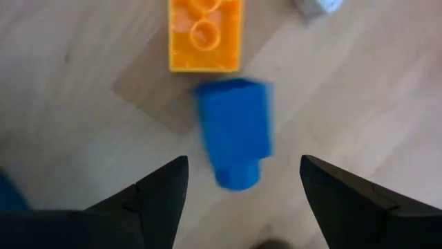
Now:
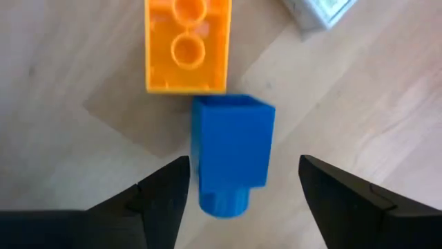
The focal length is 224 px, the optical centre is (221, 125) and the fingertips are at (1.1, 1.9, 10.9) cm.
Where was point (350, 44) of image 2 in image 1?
[350, 29]
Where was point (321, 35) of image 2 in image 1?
[323, 20]
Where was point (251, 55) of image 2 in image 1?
[259, 42]
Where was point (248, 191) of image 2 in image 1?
[257, 163]
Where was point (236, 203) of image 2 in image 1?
[247, 176]
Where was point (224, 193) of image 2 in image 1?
[234, 168]
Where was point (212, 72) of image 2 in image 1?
[226, 55]
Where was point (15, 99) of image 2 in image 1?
[52, 83]
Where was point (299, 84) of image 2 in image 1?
[303, 67]
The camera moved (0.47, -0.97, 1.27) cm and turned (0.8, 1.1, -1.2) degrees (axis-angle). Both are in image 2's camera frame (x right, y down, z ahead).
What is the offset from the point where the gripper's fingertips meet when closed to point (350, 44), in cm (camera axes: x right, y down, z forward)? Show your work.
Match in image 1: (350, 29)
Lens distortion: small
With the camera's turn undone = (350, 29) rotated by (-0.8, -1.1, 1.2) degrees = (346, 36)
Parallax in y = 36 − 44 = -8 px, too small to triangulate
Depth ≈ 13.0 cm
Right of the camera = (x − centre x) × depth ÷ focal length = (350 − 221) × 13.0 ÷ 224 = 7.5 cm
Down from the camera = (y − centre y) × depth ÷ focal length = (44 − 125) × 13.0 ÷ 224 = -4.7 cm
Offset = (right, down, depth) − fingertips = (7.5, -4.7, 13.0) − (1.1, 1.9, 10.9) = (6.4, -6.6, 2.1) cm
Would the fingertips close on that exact spot? no
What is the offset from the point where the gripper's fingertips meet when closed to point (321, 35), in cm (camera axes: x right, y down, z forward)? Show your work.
Match in image 1: (323, 20)
Lens distortion: small
With the camera's turn undone = (323, 20) rotated by (-0.8, -1.1, 1.2) degrees = (319, 27)
Parallax in y = 27 − 35 = -8 px, too small to triangulate
Depth ≈ 12.3 cm
Right of the camera = (x − centre x) × depth ÷ focal length = (321 − 221) × 12.3 ÷ 224 = 5.5 cm
Down from the camera = (y − centre y) × depth ÷ focal length = (35 − 125) × 12.3 ÷ 224 = -4.9 cm
Offset = (right, down, depth) − fingertips = (5.5, -4.9, 12.3) − (1.1, 1.9, 10.9) = (4.4, -6.8, 1.4) cm
Would the fingertips close on that exact spot? no
